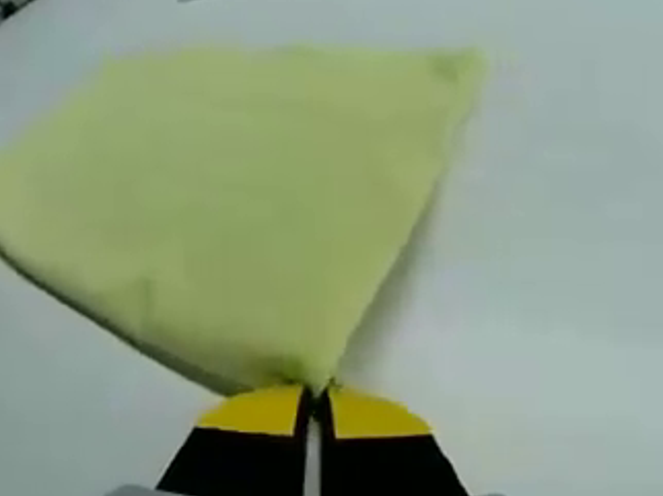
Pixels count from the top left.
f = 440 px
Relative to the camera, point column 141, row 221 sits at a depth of 19.6 centimeters.
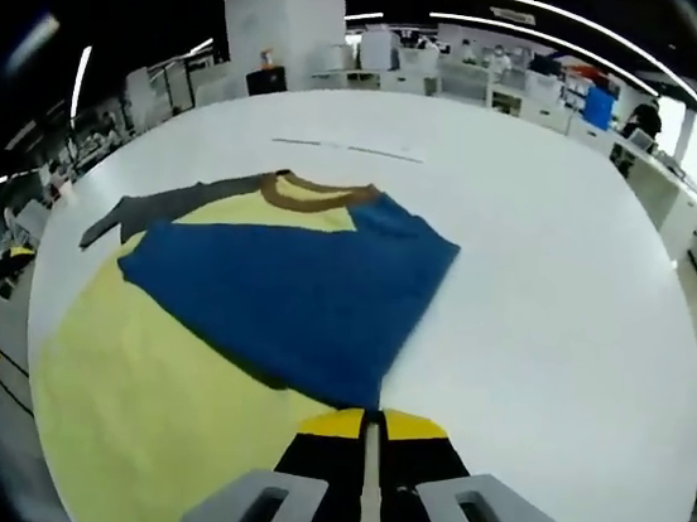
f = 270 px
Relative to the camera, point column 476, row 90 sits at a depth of 155.5 centimeters.
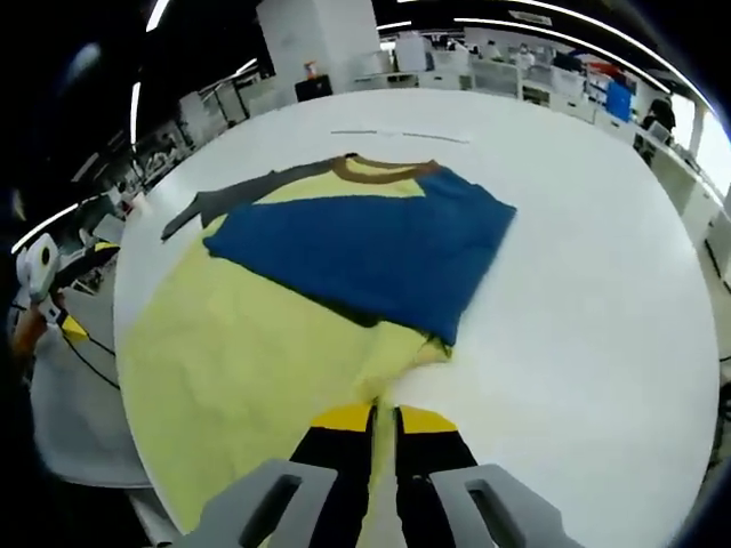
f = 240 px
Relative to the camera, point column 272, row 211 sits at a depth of 24.6 centimeters.
